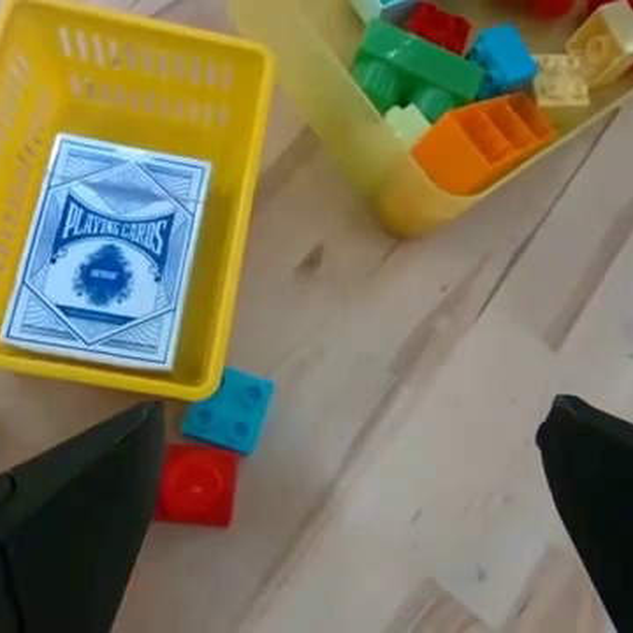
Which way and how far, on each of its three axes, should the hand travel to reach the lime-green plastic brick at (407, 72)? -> 4.2 centimetres right, 7.5 centimetres up, 21.0 centimetres forward
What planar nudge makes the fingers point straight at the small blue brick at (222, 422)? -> 4.3 centimetres left, 6.5 centimetres down
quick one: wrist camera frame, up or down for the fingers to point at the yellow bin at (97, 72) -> Up
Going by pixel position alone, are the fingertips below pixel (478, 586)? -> No
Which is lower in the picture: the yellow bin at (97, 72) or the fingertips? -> The fingertips
